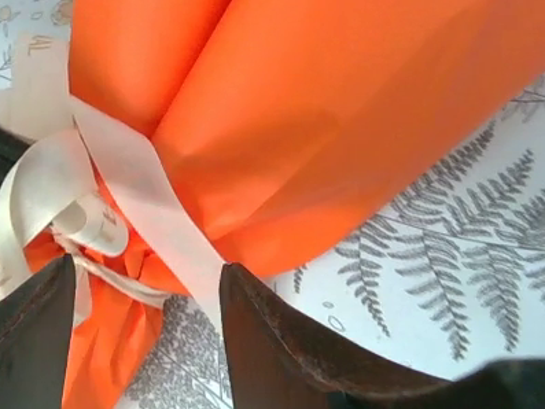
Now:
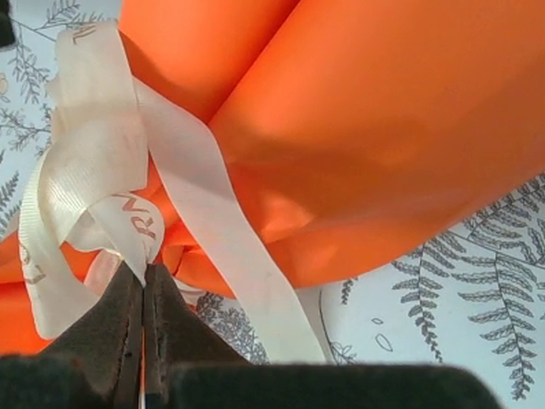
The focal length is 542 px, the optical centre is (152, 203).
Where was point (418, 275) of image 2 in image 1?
[358, 258]
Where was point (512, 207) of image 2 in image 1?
[431, 188]
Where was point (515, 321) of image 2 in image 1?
[446, 289]
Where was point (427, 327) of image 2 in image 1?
[372, 304]
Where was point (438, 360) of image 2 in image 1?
[385, 333]
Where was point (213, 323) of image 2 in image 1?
[180, 325]
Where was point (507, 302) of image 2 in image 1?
[437, 273]
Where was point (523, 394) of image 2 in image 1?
[461, 354]
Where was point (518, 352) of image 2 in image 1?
[452, 316]
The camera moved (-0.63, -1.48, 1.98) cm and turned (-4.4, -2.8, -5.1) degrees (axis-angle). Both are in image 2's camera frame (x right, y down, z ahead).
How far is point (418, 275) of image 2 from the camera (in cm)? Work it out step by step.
Same point in image 1: (358, 258)
Lens distortion: small
Corrected for the turn = (358, 258) rotated by (4.4, 2.8, 5.1) degrees = (384, 236)
Disparity in y = 236 - 275 = -39 px
Pixels from centre = 236 - 203 = 33 px
Depth = (focal length * move down - pixels from centre * move ahead) / disparity = (542 * (-1.48) - 33 * 1.98) / (-39) = (-802.16 - 65.34) / (-39) = -867.5 / (-39) = 22.2 cm
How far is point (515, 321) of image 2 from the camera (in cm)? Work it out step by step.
Same point in image 1: (446, 289)
Lens distortion: small
Corrected for the turn = (446, 289) rotated by (4.4, 2.8, 5.1) degrees = (470, 276)
Disparity in x = 470 - 515 = -45 px
Pixels from centre = 470 - 152 = 318 px
Depth = (focal length * move right - pixels from centre * move ahead) / disparity = (542 * (-0.63) - 318 * 1.98) / (-45) = (-341.46 - 629.64) / (-45) = -971.1 / (-45) = 21.6 cm
